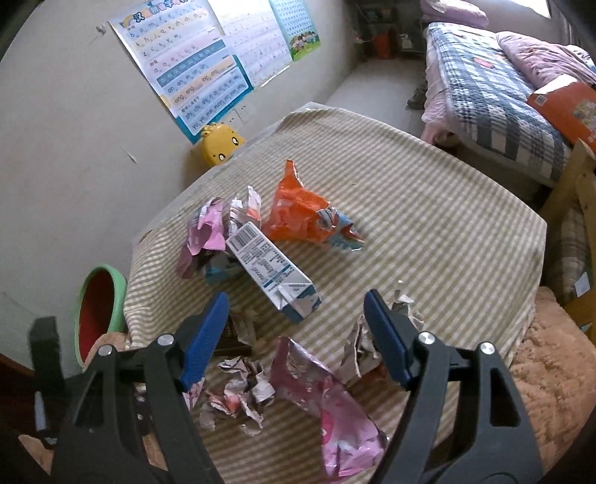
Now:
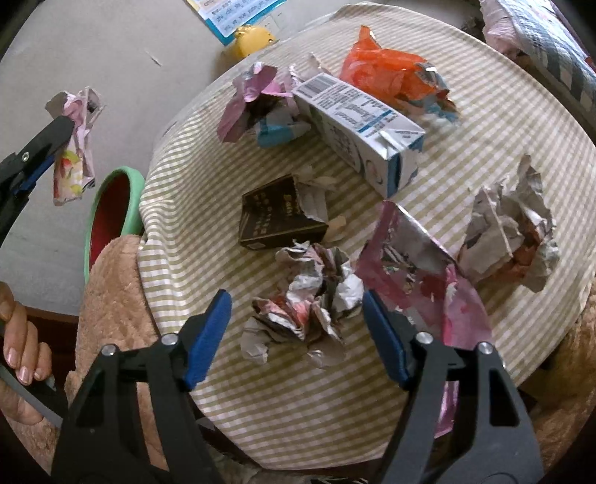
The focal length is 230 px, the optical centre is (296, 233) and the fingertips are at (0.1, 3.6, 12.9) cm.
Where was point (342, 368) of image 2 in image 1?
[273, 437]
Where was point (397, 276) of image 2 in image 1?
[301, 380]
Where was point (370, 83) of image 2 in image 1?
[288, 223]
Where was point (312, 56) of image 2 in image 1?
[249, 191]
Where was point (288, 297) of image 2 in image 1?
[225, 392]
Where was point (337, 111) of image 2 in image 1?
[253, 266]
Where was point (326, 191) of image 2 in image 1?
[252, 320]
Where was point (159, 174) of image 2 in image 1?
[138, 285]
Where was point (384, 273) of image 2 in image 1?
[293, 377]
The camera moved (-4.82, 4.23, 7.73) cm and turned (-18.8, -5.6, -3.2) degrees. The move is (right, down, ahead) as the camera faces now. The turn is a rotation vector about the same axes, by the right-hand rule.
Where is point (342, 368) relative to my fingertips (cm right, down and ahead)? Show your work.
Match in image 1: (273, 437)
Lens distortion: too large to triangulate
Depth ≈ 14.4 cm
Right of the camera ≈ 3.3 cm
Down from the camera ≈ 9.8 cm
Offset = (right, down, depth) − fingertips = (3.3, 9.8, 14.4) − (0.1, 3.6, 12.9) = (3.2, 6.2, 1.5) cm
Between the fingers? no
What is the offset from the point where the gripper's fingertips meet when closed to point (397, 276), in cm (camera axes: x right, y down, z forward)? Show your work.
Match in image 1: (301, 380)
Lens distortion: too large to triangulate
Depth ≈ 13.5 cm
Right of the camera ≈ 6.4 cm
Down from the camera ≈ 2.7 cm
Offset = (right, down, depth) − fingertips = (6.4, 2.7, 13.5) − (0.1, 3.6, 12.9) = (6.3, -0.9, 0.6) cm
Between the fingers? no
